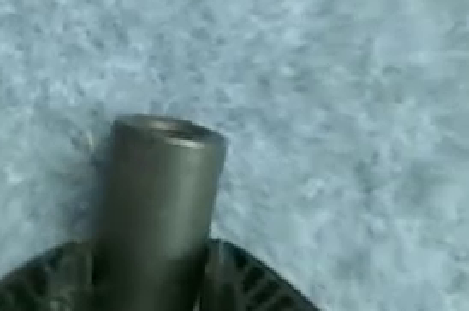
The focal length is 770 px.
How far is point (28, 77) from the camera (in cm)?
12.9
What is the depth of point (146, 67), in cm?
12.7
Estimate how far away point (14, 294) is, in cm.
10.9
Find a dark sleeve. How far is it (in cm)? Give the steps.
Pixel: (156, 212)
Edges: (93, 223), (205, 245)
Span in the image = sqrt((205 - 93)**2 + (245 - 223)**2) = 114 px
Real span ~ 1.8 cm
Depth = focal length * real span / span in the image = 770 * 1.8 / 114 = 12.2 cm
